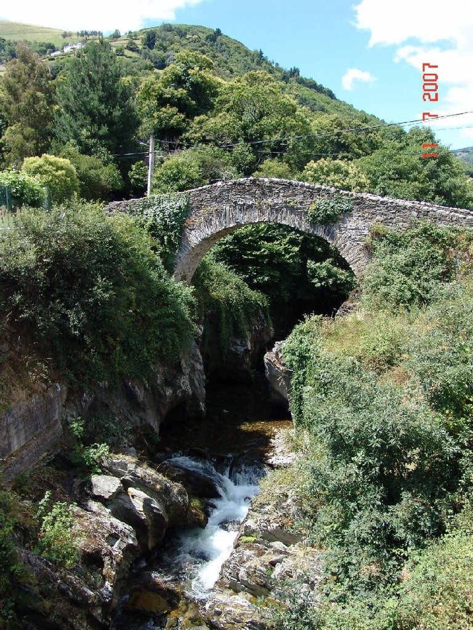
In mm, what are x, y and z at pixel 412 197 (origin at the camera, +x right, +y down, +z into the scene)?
(8514, -5661, 24156)

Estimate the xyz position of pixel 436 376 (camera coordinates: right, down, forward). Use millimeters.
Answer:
(2757, 845, 6906)

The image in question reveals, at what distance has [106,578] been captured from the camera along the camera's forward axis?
739 centimetres

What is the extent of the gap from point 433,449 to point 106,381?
22.3 feet

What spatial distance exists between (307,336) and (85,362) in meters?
4.66

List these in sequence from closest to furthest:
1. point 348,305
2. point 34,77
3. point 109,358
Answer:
1. point 109,358
2. point 348,305
3. point 34,77

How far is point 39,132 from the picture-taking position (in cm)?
2336

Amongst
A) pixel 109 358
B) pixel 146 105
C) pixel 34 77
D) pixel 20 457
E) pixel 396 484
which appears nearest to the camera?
pixel 396 484

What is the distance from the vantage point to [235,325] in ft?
59.1

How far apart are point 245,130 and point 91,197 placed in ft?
38.7

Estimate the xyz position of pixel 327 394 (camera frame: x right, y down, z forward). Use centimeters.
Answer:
(155, 135, 850)

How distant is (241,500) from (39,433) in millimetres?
4549

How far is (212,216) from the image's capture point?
1489 cm

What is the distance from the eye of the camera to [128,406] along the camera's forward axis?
36.8 ft

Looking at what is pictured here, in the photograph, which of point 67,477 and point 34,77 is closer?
point 67,477

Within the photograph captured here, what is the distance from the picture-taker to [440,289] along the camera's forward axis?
1100 cm

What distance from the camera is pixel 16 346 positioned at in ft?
29.6

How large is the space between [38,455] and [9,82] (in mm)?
21715

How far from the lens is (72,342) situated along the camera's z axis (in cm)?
973

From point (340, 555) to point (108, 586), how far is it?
3.48 meters

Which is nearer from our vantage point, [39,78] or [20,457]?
[20,457]

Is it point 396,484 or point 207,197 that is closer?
point 396,484

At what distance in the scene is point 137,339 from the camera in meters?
11.5
